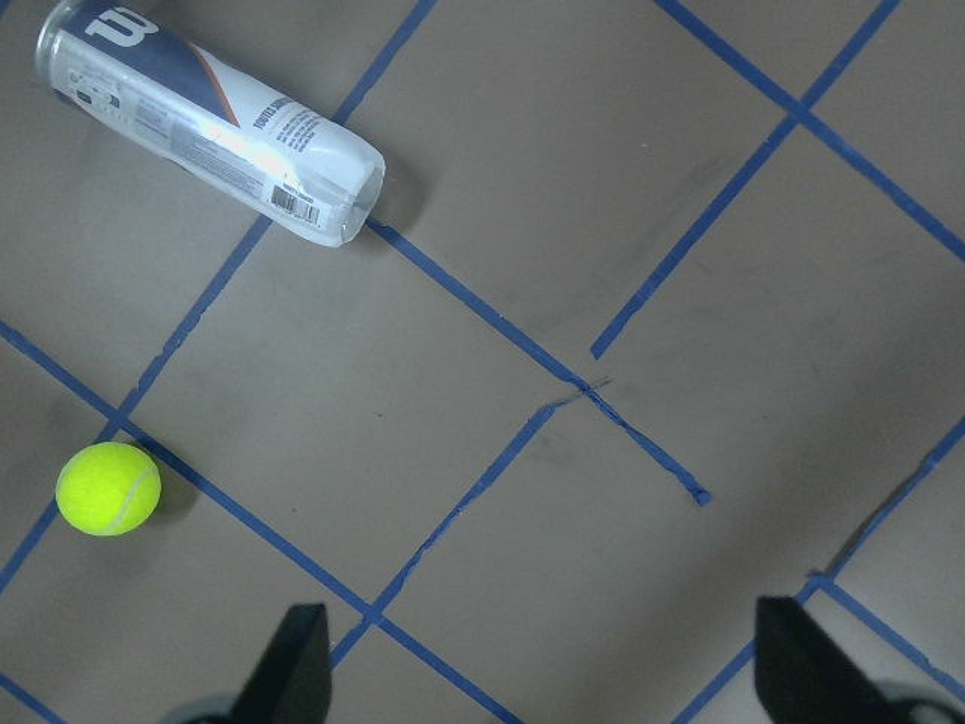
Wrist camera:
[request] How far ahead, along the approach direction, is the can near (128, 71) from the gripper fingers? Measure in cm.
[reply] 28.0 centimeters
[request] lateral offset of the can from the end effector's fingertips. Measure in cm.
[reply] left 22.9 centimeters
[request] image from the wrist: is it up or down to get on the can
[reply] up
